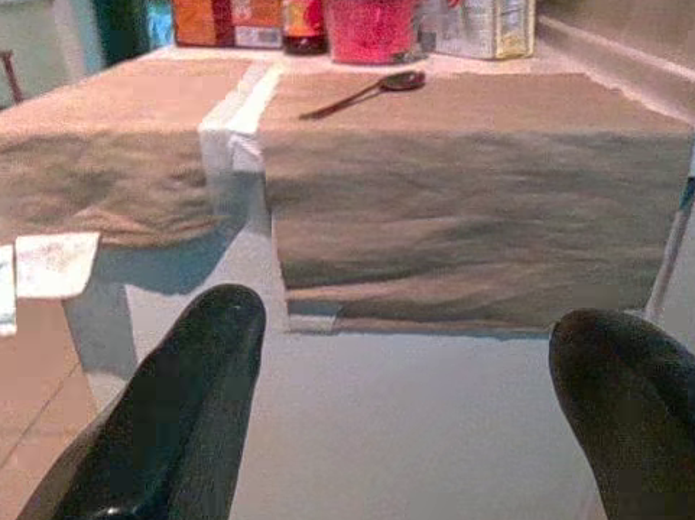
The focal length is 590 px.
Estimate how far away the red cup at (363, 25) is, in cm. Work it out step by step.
Real size ≈ 10.6 cm
Opposite edges: (325, 25), (415, 25)
Apparent size = 415 - 325 = 90 px
Depth = focal length × real size / apparent size = 590 × 10.6 / 90 = 69.5 cm
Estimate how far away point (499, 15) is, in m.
0.71
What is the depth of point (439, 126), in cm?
44.8
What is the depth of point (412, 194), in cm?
46.2
